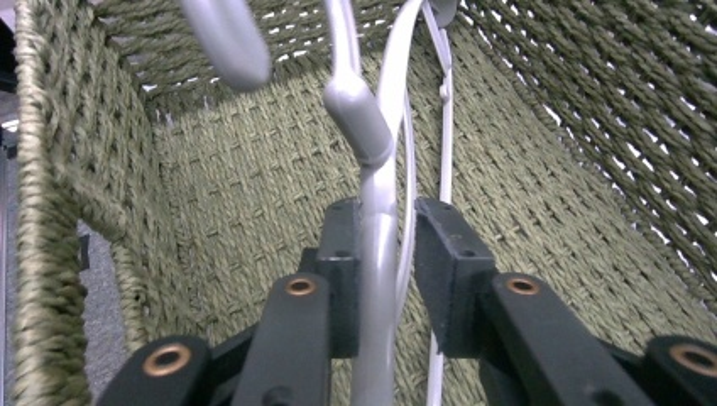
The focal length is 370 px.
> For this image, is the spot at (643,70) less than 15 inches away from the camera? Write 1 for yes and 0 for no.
1
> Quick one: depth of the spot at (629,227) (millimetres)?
211 millimetres, roughly.
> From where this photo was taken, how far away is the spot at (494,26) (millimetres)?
263 millimetres, roughly.
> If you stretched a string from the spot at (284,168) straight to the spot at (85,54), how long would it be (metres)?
Roughly 0.11 metres in a straight line.
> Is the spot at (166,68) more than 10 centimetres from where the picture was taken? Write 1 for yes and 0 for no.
1
